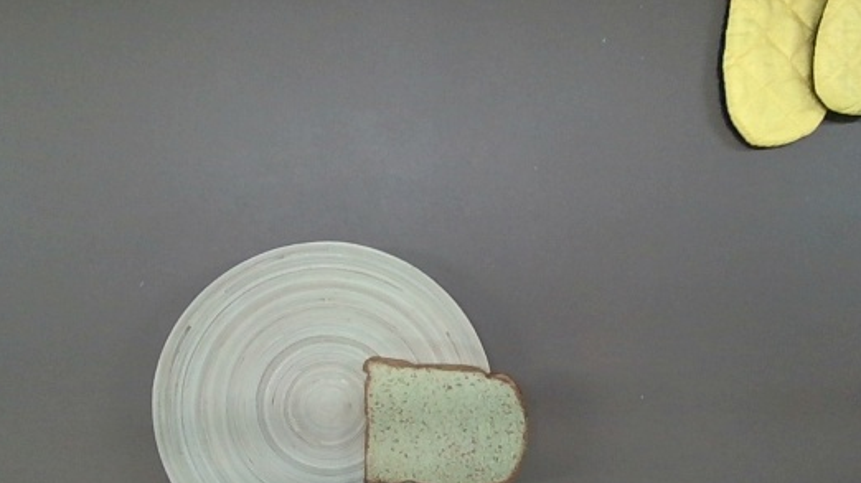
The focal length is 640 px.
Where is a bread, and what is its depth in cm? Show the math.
Location: (446, 424)
Edges: (366, 421), (527, 433)
Size in pixels = sqrt((527 - 366)^2 + (433 - 421)^2) = 161 px
Real size ≈ 14.0 cm
Distance from the camera = focal length * real size / size in pixels = 640 * 14.0 / 161 = 55.7 cm
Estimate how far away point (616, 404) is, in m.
0.598
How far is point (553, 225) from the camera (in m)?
0.580
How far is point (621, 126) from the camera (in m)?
0.571
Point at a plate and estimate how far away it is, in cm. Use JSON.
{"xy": [259, 378], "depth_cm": 58.0}
